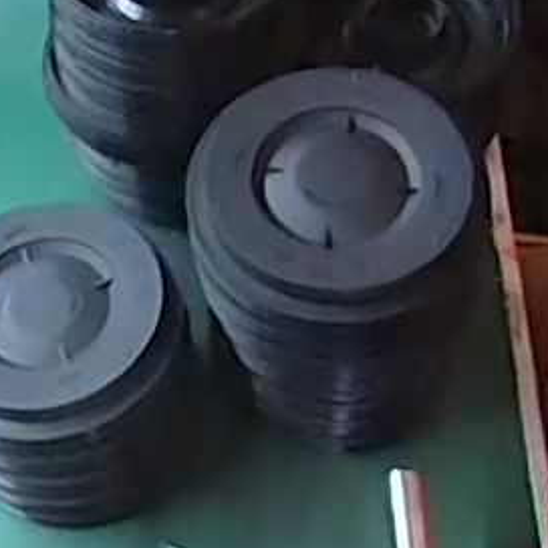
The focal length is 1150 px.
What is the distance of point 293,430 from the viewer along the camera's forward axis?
1.873 ft

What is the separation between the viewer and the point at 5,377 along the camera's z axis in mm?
498

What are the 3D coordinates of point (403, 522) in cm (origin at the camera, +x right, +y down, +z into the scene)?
(5.5, 10.5, 50.9)

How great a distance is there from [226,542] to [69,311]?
13.9cm

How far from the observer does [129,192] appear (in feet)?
2.035

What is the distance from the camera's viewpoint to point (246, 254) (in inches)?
18.14

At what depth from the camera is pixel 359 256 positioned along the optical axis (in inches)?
18.24

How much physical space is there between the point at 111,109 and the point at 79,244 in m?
0.073

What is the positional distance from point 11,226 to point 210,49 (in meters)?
0.127

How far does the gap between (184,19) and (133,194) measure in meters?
0.115

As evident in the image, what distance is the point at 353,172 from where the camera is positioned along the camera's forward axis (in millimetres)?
483

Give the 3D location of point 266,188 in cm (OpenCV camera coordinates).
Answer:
(-0.3, -3.6, 48.5)

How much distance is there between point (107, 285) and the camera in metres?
0.524

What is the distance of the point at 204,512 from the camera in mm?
570

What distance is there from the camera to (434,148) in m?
0.484

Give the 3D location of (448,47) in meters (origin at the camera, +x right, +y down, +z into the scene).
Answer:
(0.096, -0.125, 0.638)
